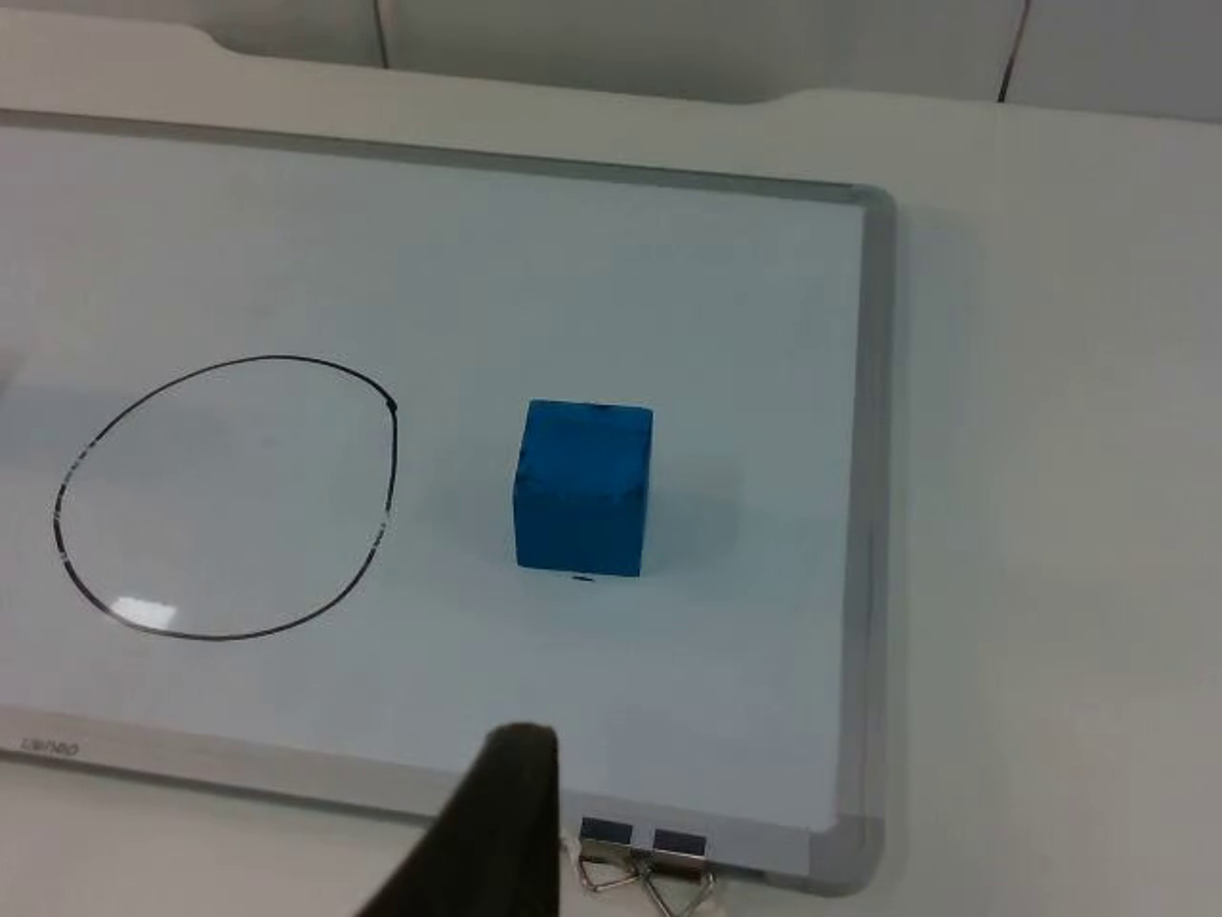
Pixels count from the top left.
* **required jaw opening for the blue cube:** 51 millimetres
* **sensor-to-blue cube distance:** 432 millimetres
